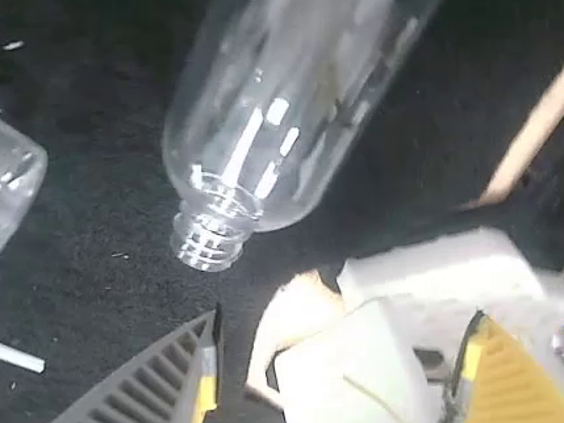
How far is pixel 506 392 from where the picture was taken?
102 mm

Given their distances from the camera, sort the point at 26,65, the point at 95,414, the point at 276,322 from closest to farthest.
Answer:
the point at 95,414
the point at 26,65
the point at 276,322

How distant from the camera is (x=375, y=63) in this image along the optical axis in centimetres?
16.1

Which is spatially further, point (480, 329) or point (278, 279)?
point (278, 279)

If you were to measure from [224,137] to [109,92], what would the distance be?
3.2cm

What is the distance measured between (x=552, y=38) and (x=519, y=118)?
0.024 metres

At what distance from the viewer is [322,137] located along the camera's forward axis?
16.7 centimetres

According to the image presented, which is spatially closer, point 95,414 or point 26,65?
point 95,414

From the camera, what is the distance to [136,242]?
0.186 meters

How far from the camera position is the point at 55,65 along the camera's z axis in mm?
154

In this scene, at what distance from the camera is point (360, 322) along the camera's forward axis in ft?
0.634

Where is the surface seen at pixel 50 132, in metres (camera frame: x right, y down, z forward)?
(-0.062, -0.021, 0.163)

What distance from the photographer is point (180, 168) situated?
0.168 m

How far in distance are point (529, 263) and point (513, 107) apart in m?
0.064

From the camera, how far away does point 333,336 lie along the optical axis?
20.4 centimetres

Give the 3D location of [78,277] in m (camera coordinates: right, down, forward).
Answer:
(-0.065, 0.021, 0.191)

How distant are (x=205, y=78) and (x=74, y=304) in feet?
0.296
